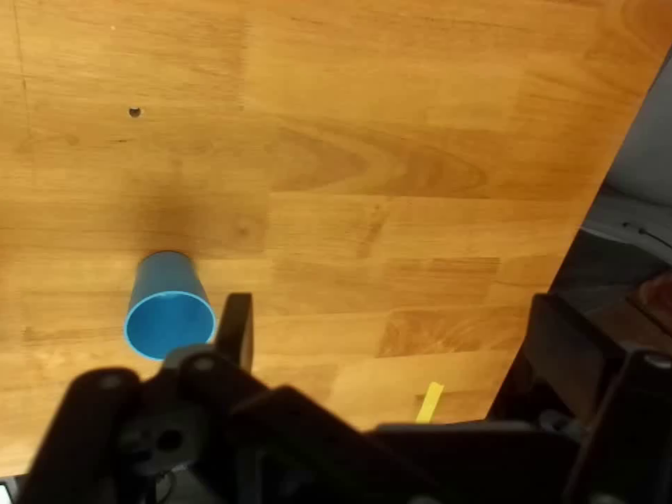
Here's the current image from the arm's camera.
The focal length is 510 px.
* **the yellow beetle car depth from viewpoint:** not in frame
